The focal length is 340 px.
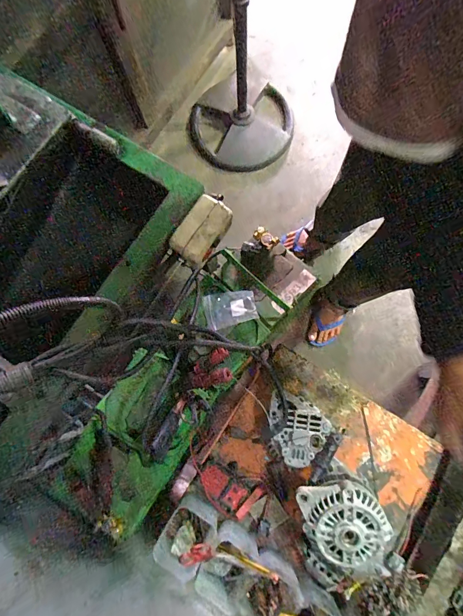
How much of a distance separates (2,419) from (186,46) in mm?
1454

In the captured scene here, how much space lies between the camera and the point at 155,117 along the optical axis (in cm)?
143.5

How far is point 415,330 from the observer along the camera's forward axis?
1.214 metres

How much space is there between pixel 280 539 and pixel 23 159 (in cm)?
80.5

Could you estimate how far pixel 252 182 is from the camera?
55.29 inches

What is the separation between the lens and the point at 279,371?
0.744 metres

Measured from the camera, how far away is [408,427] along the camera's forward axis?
28.57 inches

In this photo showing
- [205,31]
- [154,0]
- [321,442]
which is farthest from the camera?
[205,31]

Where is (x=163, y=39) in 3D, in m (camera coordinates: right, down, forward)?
(-0.247, -0.971, 1.232)

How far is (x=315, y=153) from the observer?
1.405 metres

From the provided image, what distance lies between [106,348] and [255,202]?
975mm

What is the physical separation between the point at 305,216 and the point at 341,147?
325 millimetres

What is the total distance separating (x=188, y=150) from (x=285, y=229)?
0.502 metres

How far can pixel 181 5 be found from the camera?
47.43 inches

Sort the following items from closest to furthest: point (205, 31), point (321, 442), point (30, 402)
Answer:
1. point (30, 402)
2. point (321, 442)
3. point (205, 31)

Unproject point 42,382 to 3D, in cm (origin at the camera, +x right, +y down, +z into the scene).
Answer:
(-31.9, 12.5, 57.4)

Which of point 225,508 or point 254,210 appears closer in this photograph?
point 225,508

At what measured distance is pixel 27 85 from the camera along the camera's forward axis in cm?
53.7

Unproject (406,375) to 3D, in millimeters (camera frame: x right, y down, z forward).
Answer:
(619, 240, 1204)

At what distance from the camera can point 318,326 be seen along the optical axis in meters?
1.257

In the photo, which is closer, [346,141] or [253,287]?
[253,287]

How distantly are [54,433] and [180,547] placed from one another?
1.070 ft
